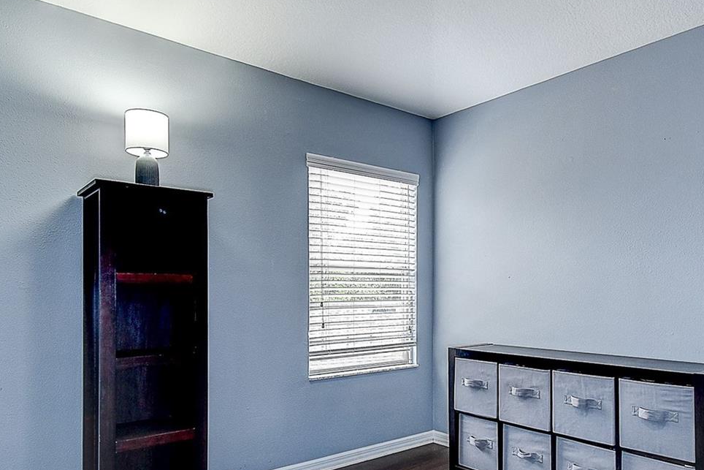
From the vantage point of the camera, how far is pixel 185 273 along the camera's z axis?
274 cm

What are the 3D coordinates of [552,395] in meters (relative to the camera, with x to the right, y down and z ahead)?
(1.09, 0.88, 2.83)

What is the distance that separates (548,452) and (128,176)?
269 centimetres

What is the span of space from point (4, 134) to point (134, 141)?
0.56 metres

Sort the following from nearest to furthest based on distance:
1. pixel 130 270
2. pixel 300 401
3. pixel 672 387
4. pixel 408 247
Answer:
1. pixel 672 387
2. pixel 130 270
3. pixel 300 401
4. pixel 408 247

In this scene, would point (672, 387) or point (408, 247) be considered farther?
point (408, 247)

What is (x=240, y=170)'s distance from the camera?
3.34 m

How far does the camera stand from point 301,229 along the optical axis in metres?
3.55

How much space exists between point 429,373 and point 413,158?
1.66 m

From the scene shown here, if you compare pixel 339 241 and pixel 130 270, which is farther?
pixel 339 241

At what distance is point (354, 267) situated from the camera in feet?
12.5

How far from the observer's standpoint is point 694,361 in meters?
2.67

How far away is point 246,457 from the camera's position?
3.17 m

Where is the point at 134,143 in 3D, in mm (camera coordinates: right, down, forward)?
(-1027, -422, 2740)

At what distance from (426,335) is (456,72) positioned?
1923mm

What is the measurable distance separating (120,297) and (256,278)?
0.80m

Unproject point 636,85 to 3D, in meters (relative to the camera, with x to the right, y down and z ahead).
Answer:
(1.62, -0.84, 3.07)

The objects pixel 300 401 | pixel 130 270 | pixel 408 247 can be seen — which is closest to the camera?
pixel 130 270

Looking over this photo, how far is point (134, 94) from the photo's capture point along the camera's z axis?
3.05 metres

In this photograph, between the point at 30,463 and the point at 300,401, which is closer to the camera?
the point at 30,463

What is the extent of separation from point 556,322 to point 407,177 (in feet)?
5.03

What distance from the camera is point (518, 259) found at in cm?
362

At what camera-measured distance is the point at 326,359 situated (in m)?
3.60
